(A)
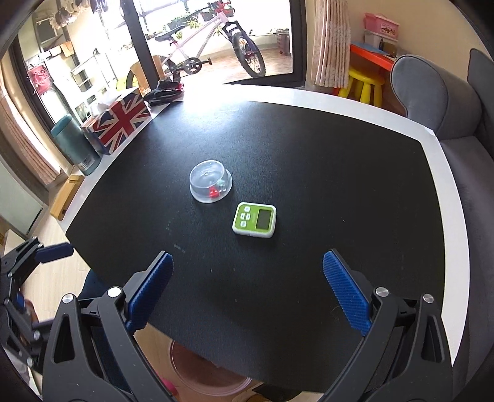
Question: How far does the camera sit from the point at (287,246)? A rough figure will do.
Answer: 20 cm, roughly.

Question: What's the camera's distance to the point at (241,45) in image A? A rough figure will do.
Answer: Somewhere near 115 cm.

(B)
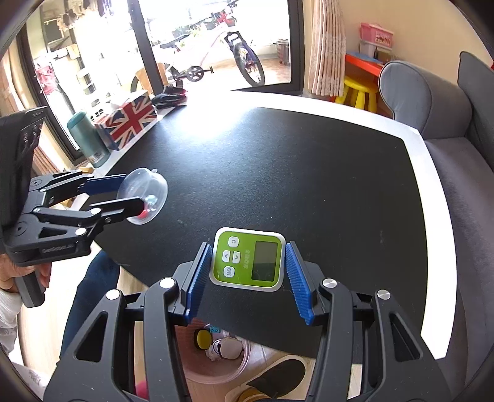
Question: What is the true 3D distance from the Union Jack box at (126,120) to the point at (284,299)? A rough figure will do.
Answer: 53 cm or so.

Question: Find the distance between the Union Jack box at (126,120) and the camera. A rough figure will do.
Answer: It's roughly 40 cm from the lens.

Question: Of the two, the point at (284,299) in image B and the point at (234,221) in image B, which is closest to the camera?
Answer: The point at (284,299) in image B is in front.

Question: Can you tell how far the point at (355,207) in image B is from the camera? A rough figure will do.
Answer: Depth: 24 cm.

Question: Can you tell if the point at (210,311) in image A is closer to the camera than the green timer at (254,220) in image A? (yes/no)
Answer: Yes

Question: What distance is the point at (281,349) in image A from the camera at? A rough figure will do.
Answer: Roughly 14 cm from the viewpoint.

